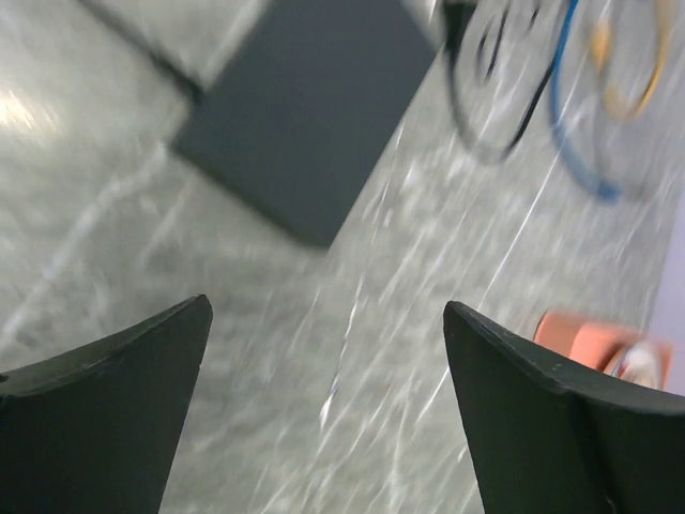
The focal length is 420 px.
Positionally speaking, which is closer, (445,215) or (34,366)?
(34,366)

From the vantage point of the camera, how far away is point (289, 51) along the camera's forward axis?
21.1 cm

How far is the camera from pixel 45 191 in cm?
18.1

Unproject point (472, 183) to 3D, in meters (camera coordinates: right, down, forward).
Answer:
(0.109, -0.063, 0.348)

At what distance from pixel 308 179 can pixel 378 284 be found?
0.105m

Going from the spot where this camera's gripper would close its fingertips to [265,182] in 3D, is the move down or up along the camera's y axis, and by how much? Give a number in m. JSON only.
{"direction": "up", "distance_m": 0.057}

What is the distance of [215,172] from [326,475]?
22.4 cm

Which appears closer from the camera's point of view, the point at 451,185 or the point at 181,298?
the point at 181,298

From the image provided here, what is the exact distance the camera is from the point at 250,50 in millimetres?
199

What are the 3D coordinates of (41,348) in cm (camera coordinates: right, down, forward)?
(-13.6, 4.0, 18.7)

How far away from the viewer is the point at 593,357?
1.625 ft

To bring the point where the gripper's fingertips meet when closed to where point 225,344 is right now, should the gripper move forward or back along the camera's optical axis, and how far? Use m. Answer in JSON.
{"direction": "forward", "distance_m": 0.090}

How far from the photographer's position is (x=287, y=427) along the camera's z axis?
0.271 m

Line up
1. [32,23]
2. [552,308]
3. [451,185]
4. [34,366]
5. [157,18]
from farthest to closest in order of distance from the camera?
1. [552,308]
2. [451,185]
3. [157,18]
4. [32,23]
5. [34,366]

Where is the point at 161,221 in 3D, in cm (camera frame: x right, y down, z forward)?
(-9.0, -1.9, 21.0)

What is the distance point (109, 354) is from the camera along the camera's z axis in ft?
0.299

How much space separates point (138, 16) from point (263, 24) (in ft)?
0.188

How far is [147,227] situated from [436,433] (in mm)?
291

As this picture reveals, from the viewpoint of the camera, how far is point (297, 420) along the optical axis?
0.903 ft

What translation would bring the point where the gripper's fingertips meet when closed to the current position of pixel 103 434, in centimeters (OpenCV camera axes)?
(-4.3, 1.8, -6.5)

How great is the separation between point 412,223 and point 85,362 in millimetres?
255

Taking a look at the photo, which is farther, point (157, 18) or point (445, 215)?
point (445, 215)

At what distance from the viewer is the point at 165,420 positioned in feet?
0.374

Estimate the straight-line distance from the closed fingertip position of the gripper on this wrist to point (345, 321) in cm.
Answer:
14.1

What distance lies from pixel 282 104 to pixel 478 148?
198mm

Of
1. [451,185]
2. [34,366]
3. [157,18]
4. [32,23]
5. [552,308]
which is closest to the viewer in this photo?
[34,366]

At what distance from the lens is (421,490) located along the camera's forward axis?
1.193 feet
